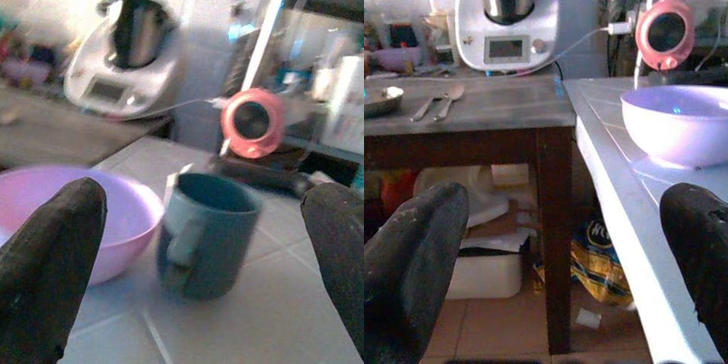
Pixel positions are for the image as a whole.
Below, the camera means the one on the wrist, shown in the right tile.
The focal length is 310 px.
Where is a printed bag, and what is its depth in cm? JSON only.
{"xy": [594, 262], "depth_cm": 90.3}
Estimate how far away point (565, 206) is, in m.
0.60
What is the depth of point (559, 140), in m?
0.51
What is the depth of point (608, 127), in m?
0.43
